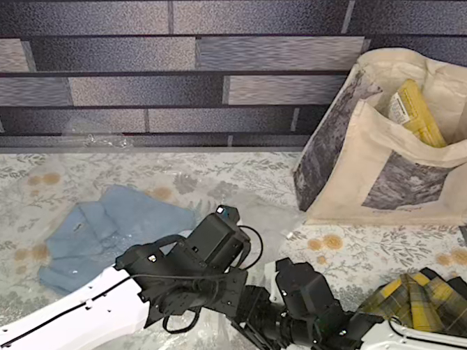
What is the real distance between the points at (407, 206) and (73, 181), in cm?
72.9
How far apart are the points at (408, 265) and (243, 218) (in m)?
0.349
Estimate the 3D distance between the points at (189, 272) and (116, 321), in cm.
11.9
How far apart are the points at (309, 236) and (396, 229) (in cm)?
18.9
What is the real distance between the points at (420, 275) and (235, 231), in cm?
55.4
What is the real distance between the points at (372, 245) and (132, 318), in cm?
70.3
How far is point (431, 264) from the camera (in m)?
1.037
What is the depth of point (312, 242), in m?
1.082
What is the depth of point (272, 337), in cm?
77.3
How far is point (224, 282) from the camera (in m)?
0.701
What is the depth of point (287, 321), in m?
0.755
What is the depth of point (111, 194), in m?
1.142
